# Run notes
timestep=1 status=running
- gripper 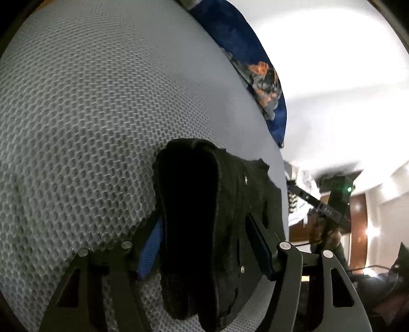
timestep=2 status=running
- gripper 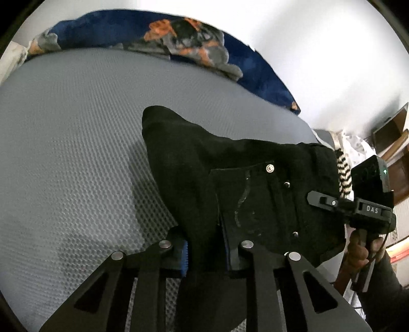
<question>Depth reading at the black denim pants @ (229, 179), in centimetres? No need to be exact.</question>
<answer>16</answer>
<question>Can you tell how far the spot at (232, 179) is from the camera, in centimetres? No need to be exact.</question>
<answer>16</answer>
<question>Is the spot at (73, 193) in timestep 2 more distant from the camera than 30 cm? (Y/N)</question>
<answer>N</answer>
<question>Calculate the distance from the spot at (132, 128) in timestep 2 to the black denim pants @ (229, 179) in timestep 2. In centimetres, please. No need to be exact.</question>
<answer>15</answer>
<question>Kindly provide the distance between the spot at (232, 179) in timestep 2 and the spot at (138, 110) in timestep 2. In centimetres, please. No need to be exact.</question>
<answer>18</answer>
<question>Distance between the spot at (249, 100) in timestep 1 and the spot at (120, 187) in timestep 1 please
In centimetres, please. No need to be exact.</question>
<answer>52</answer>
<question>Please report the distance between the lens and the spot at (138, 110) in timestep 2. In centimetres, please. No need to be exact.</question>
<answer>22</answer>
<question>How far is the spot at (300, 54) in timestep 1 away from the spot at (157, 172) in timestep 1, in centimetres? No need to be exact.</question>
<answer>66</answer>
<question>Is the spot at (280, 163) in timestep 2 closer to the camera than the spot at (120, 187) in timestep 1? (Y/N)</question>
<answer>N</answer>
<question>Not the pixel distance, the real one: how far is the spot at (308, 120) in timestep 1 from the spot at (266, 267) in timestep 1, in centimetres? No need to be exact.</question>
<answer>95</answer>
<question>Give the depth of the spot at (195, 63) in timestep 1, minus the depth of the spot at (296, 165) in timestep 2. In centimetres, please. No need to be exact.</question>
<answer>5</answer>
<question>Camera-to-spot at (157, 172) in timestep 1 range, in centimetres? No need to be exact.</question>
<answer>13</answer>
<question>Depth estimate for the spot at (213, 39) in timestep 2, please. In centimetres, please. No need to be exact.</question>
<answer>30</answer>
